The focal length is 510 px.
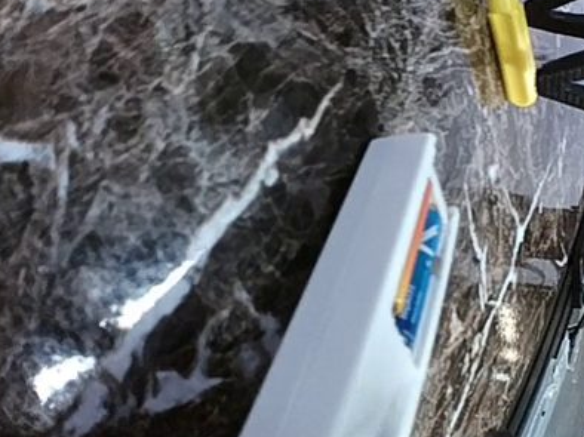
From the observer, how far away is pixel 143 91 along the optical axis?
0.088 m

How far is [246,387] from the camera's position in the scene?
11.3 cm

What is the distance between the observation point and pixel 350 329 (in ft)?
0.303

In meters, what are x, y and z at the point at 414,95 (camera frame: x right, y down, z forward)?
(0.041, -0.042, 0.166)

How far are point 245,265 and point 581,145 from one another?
0.492 meters

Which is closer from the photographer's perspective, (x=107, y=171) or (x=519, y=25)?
(x=107, y=171)

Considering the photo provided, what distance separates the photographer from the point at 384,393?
0.309 feet

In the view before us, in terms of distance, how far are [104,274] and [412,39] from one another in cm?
13.0

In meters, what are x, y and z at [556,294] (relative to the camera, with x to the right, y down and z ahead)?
(0.224, 0.067, 0.391)

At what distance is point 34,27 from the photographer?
0.070 metres

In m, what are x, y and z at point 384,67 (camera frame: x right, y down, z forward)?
(0.028, -0.047, 0.150)

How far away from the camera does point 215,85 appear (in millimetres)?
101

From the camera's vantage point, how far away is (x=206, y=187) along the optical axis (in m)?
0.101

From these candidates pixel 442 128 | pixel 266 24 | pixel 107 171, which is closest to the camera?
pixel 107 171

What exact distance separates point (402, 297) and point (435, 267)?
0.077ft

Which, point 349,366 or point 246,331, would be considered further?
point 246,331

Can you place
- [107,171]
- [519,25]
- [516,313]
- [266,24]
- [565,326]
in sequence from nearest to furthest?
[107,171]
[266,24]
[519,25]
[516,313]
[565,326]

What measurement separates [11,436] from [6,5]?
0.068 metres

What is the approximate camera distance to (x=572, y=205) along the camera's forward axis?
433mm

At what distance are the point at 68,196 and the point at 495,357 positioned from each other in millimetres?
249

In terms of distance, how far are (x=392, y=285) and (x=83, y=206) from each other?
0.061 metres

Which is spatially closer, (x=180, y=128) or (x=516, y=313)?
(x=180, y=128)

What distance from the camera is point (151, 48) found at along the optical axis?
0.088 m
